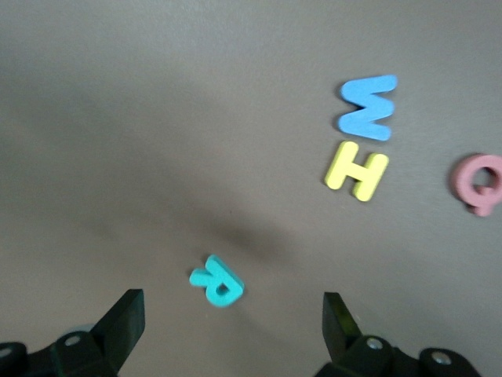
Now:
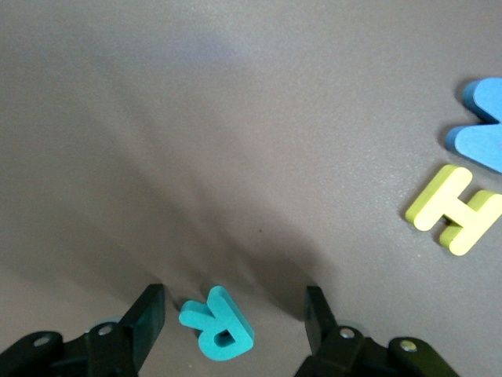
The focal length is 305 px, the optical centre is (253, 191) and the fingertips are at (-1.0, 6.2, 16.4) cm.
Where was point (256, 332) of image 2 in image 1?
[244, 281]
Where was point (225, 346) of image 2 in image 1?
[224, 295]
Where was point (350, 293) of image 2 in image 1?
[305, 244]
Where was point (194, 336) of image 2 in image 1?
[203, 292]
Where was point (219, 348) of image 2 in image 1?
[220, 297]
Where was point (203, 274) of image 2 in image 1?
[200, 248]
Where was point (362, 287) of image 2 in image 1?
[312, 237]
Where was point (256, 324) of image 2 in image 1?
[244, 275]
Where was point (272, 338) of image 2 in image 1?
[257, 283]
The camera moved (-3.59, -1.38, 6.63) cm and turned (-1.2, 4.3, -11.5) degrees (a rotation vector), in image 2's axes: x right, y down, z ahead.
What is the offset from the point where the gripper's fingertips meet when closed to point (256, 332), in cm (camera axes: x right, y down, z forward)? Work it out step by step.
Same point in image 1: (244, 281)
Lens distortion: small
Corrected for the turn = (244, 281) rotated by (1.2, -4.3, 11.5) degrees = (204, 269)
Parallax in y = 269 - 332 = -63 px
Pixels from centre = 269 - 191 = 78 px
Depth = (focal length * move down - pixels from centre * move ahead) / parallax = (305 * (-1.38) - 78 * 6.63) / (-63) = (-420.9 - 517.14) / (-63) = -938.04 / (-63) = 14.9 cm
Right of the camera = (x - centre x) * depth / focal length = (256 - 253) * 14.9 / 305 = 0.1 cm
Down from the camera = (y - centre y) * depth / focal length = (332 - 191) * 14.9 / 305 = 6.9 cm
From the fingertips = (right, down, depth) - fingertips = (0.1, 6.9, 14.9) - (-1.0, 6.2, 16.4) = (1.1, 0.7, -1.5) cm
Between the fingers? yes
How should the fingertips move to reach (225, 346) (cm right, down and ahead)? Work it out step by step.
Same point in image 1: (224, 295)
Lens distortion: small
Corrected for the turn = (224, 295) rotated by (1.2, -4.3, 11.5) degrees = (181, 279)
Parallax in y = 279 - 346 = -67 px
Pixels from centre = 279 - 191 = 88 px
Depth = (focal length * move down - pixels from centre * move ahead) / parallax = (305 * (-1.38) - 88 * 6.63) / (-67) = (-420.9 - 583.44) / (-67) = -1004.34 / (-67) = 15.0 cm
Right of the camera = (x - centre x) * depth / focal length = (225 - 253) * 15.0 / 305 = -1.4 cm
Down from the camera = (y - centre y) * depth / focal length = (346 - 191) * 15.0 / 305 = 7.6 cm
From the fingertips = (right, down, depth) - fingertips = (-1.4, 7.6, 15.0) - (-1.0, 6.2, 16.4) = (-0.4, 1.4, -1.4) cm
Between the fingers? maybe
